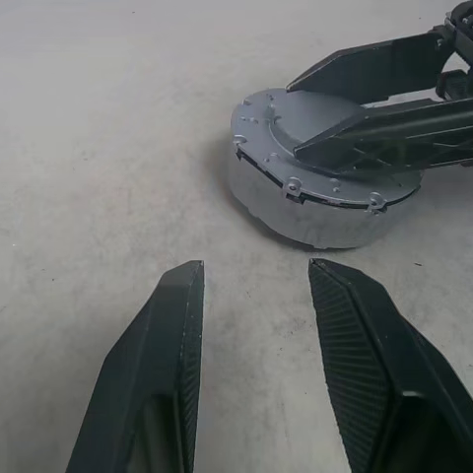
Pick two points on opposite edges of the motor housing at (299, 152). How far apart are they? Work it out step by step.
True size ≈ 8.5 cm
Opposite edges: (249, 96), (375, 237)
Apparent size = √((375 - 249)² + (237 - 96)²) = 189 px
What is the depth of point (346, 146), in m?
0.14
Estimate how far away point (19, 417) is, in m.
0.11
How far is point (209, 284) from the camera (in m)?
0.15
